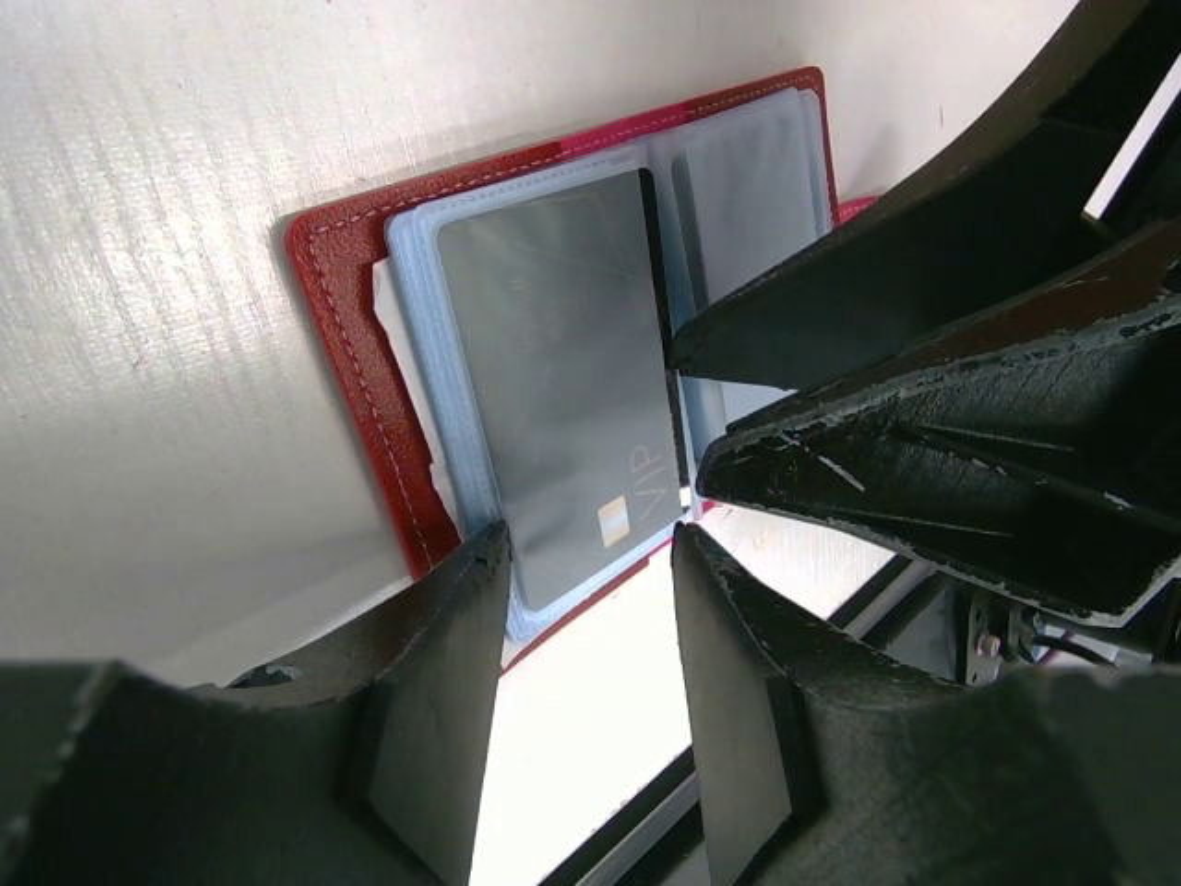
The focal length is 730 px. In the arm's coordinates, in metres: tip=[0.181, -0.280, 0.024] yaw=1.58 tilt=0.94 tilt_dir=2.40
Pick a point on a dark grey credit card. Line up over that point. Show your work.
Dark grey credit card: at (556, 287)
Where the gripper would land: (551, 524)
Offset right in the picture ≈ 0.002 m
Offset up in the picture ≈ 0.050 m
Picture right, in the arm's axes = (cos(yaw), sin(yaw)) = (cos(1.58), sin(1.58)) = (-0.009, 1.000)
Picture up, in the arm's axes = (-sin(yaw), cos(yaw)) = (-1.000, -0.009)
Move = offset right × picture right + offset up × picture up = 0.002 × (-0.009, 1.000) + 0.050 × (-1.000, -0.009) = (-0.050, 0.002) m
Goal = tip + move = (0.181, -0.280) + (-0.050, 0.002) = (0.131, -0.278) m
Distance to move = √((-0.050)² + 0.002²) = 0.050 m
Lined up already (within 0.02 m)? 0.050 ≥ 0.02, so no
